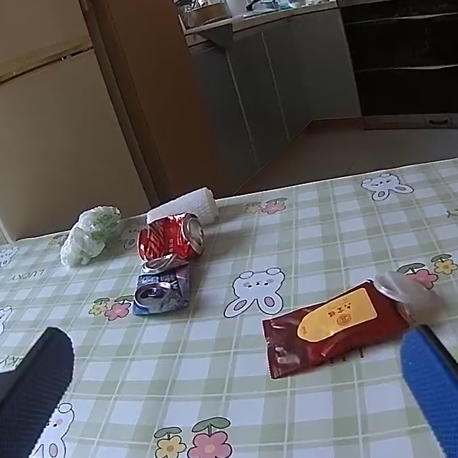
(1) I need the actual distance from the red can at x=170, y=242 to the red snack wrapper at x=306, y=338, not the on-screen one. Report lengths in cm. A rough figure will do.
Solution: 30 centimeters.
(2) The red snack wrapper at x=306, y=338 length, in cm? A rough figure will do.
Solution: 14 centimeters.
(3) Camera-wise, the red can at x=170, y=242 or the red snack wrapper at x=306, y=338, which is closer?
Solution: The red snack wrapper.
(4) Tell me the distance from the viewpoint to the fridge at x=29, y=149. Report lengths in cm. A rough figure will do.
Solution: 95 centimeters.
